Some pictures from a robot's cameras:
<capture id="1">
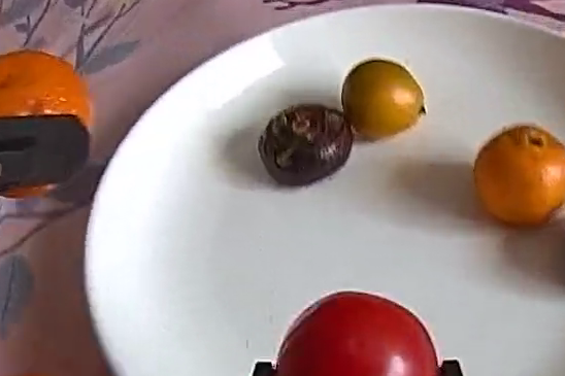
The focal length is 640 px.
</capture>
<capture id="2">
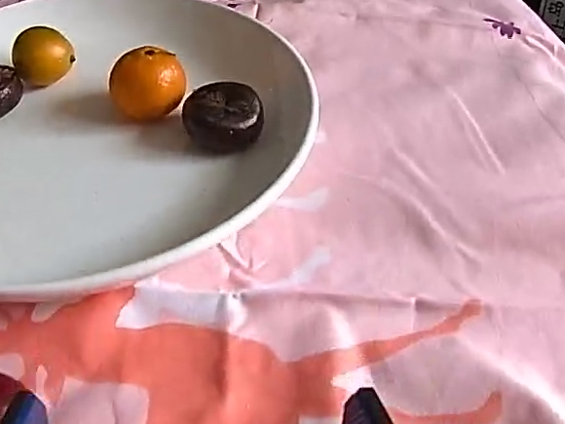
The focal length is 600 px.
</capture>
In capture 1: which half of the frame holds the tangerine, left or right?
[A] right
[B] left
[A]
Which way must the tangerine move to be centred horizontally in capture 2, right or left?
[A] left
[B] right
[B]
